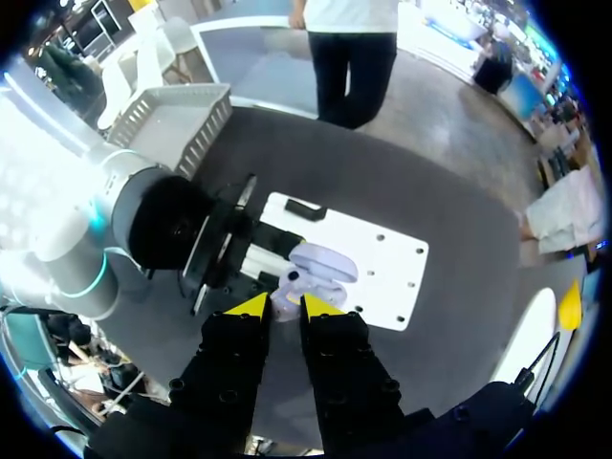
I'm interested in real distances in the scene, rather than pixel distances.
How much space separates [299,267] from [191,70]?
248.1 centimetres

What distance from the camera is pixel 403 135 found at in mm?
1146

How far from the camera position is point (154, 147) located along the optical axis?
0.401 meters

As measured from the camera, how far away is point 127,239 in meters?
0.088

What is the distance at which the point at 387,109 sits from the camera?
1.207 meters

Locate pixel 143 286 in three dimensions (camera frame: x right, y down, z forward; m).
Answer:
(-0.309, 0.130, 0.318)

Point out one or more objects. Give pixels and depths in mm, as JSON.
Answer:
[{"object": "open case", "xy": [324, 263], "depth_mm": 127}, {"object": "earbud", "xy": [289, 280], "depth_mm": 136}]

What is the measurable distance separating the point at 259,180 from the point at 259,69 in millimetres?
1679

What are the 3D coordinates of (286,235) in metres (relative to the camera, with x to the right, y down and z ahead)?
(-0.006, 0.009, 0.155)

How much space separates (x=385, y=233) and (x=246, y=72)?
1847 millimetres

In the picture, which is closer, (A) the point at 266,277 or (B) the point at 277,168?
(A) the point at 266,277

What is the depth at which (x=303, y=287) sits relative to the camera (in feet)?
0.437

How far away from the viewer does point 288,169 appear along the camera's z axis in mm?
354

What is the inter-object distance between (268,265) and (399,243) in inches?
8.62

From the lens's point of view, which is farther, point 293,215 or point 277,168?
point 277,168

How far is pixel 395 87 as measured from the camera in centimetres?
126.6

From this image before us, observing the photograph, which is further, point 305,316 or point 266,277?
point 266,277

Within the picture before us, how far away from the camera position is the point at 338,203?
334mm
